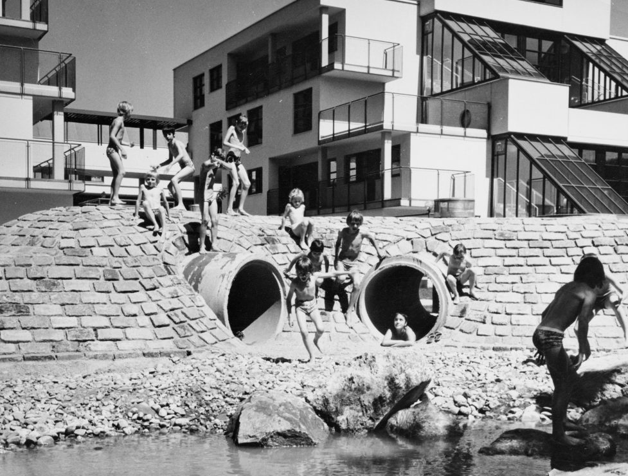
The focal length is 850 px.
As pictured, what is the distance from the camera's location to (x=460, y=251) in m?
19.8

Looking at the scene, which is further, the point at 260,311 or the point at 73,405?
the point at 260,311

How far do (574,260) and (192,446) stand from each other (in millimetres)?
12423

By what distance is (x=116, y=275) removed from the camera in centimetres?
1704

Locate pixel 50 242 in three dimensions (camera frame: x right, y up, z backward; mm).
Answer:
(-5376, -98, -17263)

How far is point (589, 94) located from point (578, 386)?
2468 cm

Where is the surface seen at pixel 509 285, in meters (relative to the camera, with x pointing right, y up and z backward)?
(4.65, -1.14, -20.21)

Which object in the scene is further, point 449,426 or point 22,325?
point 22,325

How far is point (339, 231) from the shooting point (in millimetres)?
20379

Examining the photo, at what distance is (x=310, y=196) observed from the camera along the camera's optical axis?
3418 cm

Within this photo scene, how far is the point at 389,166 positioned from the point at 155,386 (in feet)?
60.6

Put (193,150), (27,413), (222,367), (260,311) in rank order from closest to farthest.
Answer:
1. (27,413)
2. (222,367)
3. (260,311)
4. (193,150)

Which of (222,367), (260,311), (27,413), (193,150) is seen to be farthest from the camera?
(193,150)

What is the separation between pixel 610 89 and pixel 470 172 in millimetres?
9085

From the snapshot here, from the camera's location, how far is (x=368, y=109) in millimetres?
32089

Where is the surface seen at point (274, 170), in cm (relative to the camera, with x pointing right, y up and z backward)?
(-172, 292, -3654)

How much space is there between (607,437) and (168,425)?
245 inches

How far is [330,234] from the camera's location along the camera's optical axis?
2122 cm

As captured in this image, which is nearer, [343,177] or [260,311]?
[260,311]

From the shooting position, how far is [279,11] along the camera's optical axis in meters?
34.9

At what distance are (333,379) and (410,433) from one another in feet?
4.57

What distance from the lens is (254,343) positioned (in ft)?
59.3

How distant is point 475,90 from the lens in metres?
32.1
